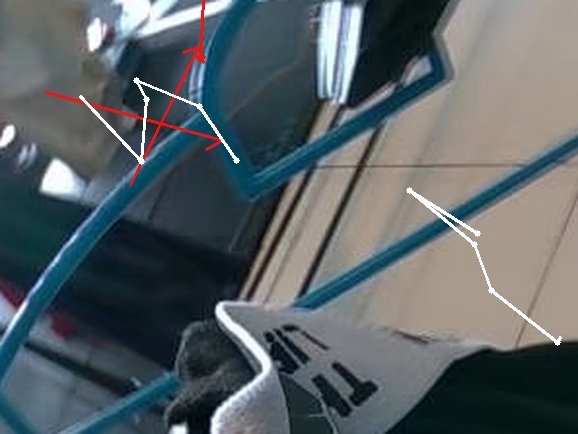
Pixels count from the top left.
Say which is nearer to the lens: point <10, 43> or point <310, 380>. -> Point <310, 380>
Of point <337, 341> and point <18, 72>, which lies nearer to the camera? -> Point <337, 341>
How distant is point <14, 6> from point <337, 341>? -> 39.8 in
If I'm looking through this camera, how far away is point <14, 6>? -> 40.1 in
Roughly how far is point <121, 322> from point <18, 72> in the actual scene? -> 14.5 in
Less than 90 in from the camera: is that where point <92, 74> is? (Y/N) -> Y
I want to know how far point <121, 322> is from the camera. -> 36.4 in
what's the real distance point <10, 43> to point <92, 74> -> 4.5 in
